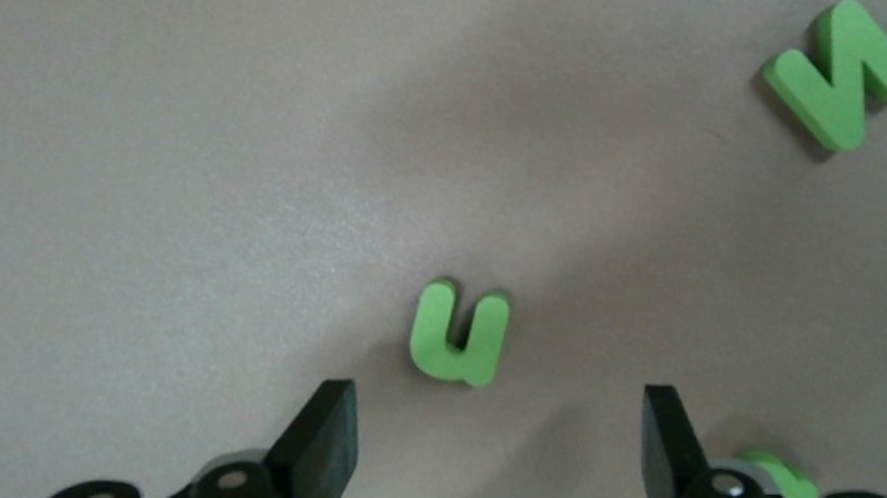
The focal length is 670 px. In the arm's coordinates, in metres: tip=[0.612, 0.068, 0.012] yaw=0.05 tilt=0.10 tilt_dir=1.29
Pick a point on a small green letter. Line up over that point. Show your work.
Small green letter: at (430, 342)
Where the gripper would land: (500, 407)
Gap right in the image ≈ -0.018 m
Gap up in the image ≈ 0.020 m
Image right, in the arm's axes = (cos(yaw), sin(yaw)) = (cos(0.05), sin(0.05)) = (0.999, 0.050)
Image up, in the arm's axes = (-sin(yaw), cos(yaw)) = (-0.050, 0.999)
Move = gap right * image right + gap up * image up = -0.018 * (0.999, 0.050) + 0.020 * (-0.050, 0.999) = (-0.019, 0.019) m
Goal = tip + move = (0.612, 0.068) + (-0.019, 0.019) = (0.593, 0.087) m
Length of the move = sqrt((-0.019)^2 + 0.019^2) = 0.027 m
Lined up already (within 0.02 m)? 0.027 >= 0.02, so no
